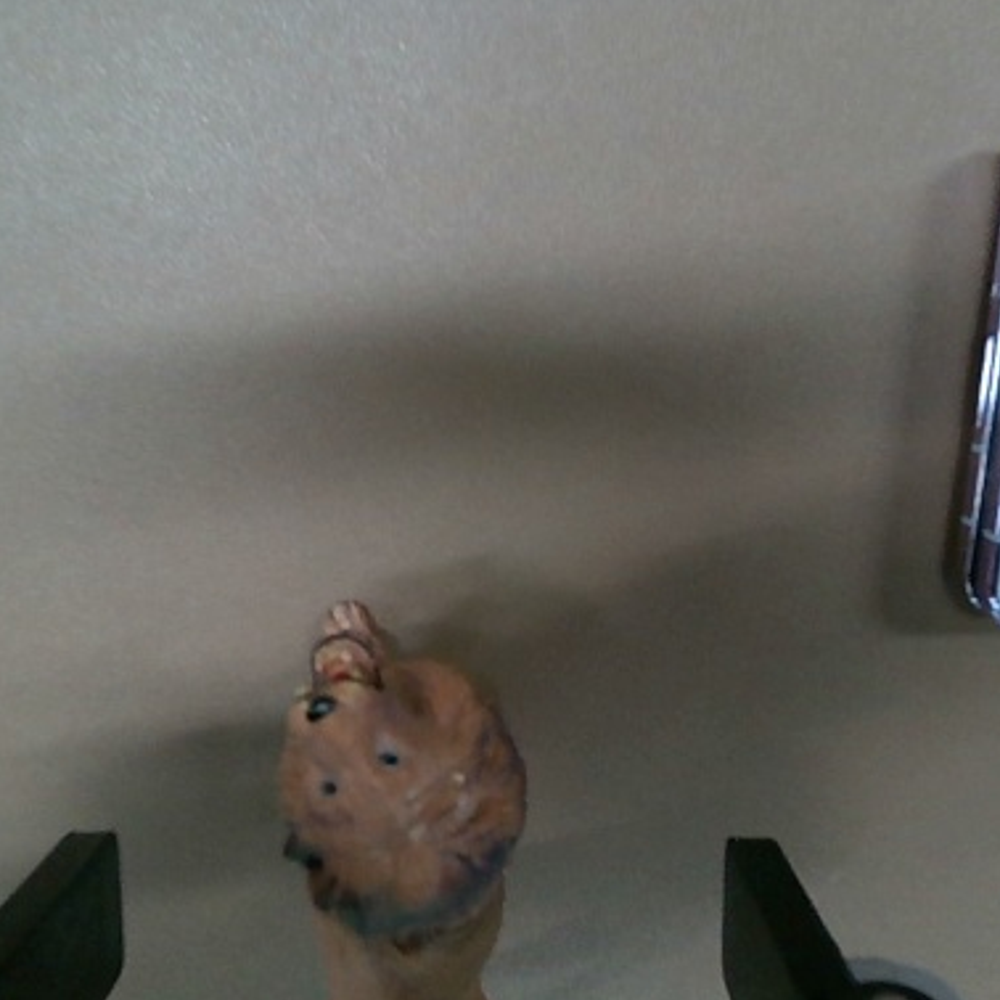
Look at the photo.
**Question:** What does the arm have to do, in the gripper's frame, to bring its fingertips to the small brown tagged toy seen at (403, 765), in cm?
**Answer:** left by 0.1, then up by 2.5, then back by 2.5

